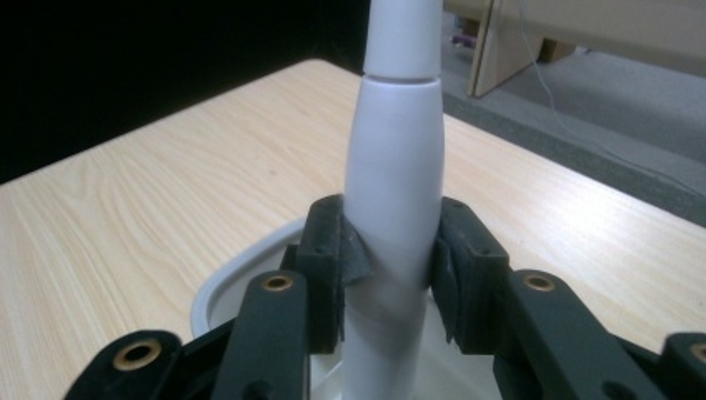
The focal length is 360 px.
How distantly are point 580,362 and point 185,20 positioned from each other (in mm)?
541

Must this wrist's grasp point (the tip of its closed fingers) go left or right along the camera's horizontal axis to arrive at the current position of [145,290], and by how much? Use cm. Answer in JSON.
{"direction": "left", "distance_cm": 16.3}

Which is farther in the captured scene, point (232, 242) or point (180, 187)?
point (180, 187)

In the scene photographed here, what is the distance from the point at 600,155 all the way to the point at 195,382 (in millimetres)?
1508

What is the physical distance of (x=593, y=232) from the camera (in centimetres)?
29.3

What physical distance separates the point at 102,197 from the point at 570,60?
202.1cm

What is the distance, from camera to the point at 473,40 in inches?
70.38

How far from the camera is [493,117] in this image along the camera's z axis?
4.727 ft

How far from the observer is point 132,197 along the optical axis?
34.0 centimetres

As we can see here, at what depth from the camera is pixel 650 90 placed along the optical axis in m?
1.532

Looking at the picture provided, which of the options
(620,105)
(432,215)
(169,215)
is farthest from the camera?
(620,105)

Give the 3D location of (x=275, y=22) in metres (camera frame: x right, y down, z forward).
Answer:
(-0.118, -0.273, 0.554)

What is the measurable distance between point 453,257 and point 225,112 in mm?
420

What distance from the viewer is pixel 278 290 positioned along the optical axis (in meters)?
0.067

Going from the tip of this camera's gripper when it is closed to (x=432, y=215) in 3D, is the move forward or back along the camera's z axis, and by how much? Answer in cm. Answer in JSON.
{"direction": "back", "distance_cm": 2.6}

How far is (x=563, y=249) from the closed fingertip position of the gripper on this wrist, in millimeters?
234

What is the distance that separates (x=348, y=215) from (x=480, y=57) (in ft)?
4.998

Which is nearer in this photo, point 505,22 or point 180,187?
point 180,187

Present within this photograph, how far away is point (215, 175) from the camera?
1.174 feet

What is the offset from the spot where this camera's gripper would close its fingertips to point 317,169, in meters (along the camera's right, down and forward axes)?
(-0.044, -0.037, 0.249)

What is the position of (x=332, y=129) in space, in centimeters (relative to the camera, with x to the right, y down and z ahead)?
(-2.3, -8.0, 40.8)

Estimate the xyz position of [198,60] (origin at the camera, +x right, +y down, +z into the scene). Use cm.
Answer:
(-21.0, -19.1, 49.4)

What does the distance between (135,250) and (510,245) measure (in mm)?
303

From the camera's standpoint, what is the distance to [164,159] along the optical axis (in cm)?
38.2

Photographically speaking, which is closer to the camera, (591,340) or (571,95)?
(591,340)

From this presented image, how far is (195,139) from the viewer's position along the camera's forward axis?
404 mm

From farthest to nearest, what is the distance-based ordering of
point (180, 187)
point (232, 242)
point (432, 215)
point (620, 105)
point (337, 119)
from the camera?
1. point (620, 105)
2. point (337, 119)
3. point (180, 187)
4. point (232, 242)
5. point (432, 215)
